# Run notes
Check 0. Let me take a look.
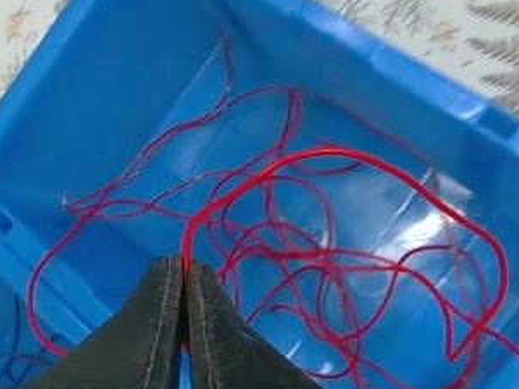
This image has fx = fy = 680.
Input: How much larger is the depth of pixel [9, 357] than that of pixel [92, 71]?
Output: 66 millimetres.
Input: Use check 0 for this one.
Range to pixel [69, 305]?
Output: Depth: 259 millimetres.
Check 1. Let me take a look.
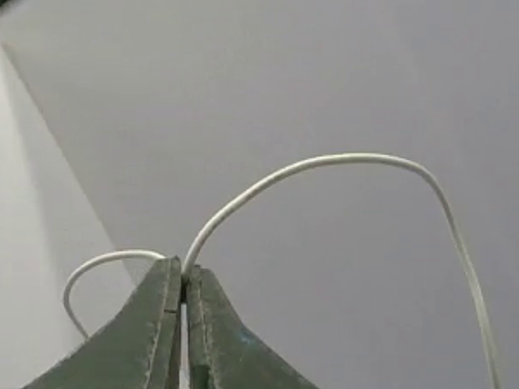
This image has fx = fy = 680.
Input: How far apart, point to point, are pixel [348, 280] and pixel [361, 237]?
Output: 50 millimetres or so.
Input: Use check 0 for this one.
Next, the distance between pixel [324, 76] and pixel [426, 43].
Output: About 74 millimetres.
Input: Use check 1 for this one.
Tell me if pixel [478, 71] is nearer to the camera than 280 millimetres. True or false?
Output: false
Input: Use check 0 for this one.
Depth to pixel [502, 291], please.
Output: 320 millimetres, roughly.
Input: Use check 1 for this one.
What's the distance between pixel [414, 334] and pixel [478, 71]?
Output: 278 millimetres
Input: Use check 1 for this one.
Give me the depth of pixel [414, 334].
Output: Somewhere near 733 millimetres.
